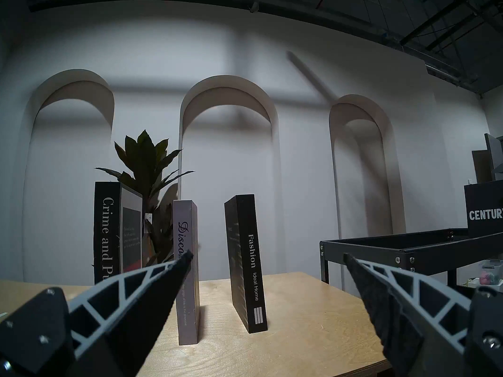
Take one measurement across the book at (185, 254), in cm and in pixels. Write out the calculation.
Physical size ≈ 23.9 cm
Endpoints: (184, 200), (188, 344)
Apparent size = √((188 - 184)² + (344 - 200)²) = 144 px
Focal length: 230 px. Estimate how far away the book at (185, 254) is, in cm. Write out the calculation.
Depth = focal length · physical size / apparent size = 230 · 23.9 / 144 = 38.2 cm
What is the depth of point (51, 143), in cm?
153.2
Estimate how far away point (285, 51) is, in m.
2.06
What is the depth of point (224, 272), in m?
1.82
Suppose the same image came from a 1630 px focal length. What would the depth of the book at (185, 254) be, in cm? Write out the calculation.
Depth = focal length · physical size / apparent size = 1630 · 23.9 / 144 = 270.5 cm
